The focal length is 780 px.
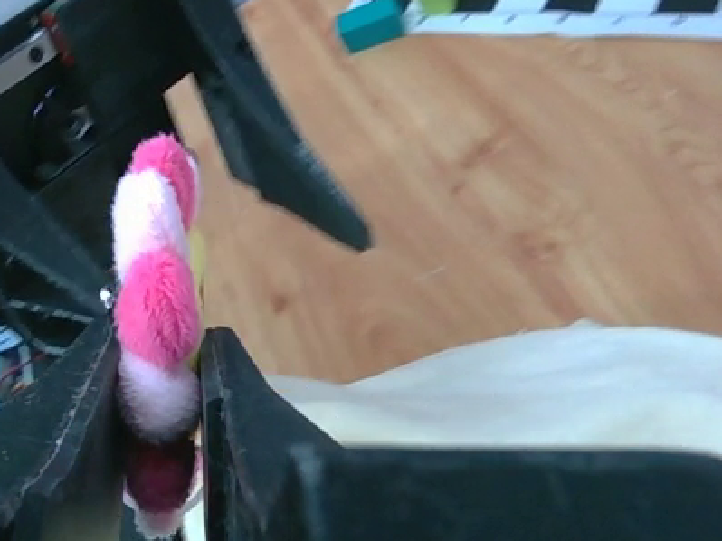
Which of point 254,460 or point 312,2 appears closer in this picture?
point 254,460

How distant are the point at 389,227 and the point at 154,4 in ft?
1.005

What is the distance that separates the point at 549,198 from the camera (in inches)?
20.32

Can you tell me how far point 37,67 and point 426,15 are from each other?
45.2cm

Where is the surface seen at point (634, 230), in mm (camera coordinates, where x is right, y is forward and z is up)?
(152, 486, 24)

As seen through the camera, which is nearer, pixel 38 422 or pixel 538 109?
pixel 38 422

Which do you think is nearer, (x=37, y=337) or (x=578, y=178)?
(x=37, y=337)

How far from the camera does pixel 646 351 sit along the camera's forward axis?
1.215ft

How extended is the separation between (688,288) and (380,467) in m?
0.455

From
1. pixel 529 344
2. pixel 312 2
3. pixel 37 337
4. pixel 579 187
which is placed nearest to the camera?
pixel 37 337

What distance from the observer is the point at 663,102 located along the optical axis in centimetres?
52.4

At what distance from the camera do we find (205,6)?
25.6 centimetres

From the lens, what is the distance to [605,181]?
50.8 cm

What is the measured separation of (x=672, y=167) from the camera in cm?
49.9

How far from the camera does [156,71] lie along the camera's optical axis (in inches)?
10.62

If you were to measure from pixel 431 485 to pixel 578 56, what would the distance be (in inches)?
22.49

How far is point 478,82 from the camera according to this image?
0.586m

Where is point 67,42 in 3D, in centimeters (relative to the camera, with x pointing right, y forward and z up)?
(-9.5, 23.8, 7.5)

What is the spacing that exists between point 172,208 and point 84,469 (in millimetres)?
48

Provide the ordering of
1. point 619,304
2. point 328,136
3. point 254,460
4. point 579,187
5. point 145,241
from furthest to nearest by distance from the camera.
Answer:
point 328,136 → point 579,187 → point 619,304 → point 145,241 → point 254,460

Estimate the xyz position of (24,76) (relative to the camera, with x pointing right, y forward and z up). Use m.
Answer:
(-0.110, 0.237, 0.064)

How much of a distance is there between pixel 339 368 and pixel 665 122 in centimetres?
24.9

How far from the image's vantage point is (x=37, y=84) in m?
0.247
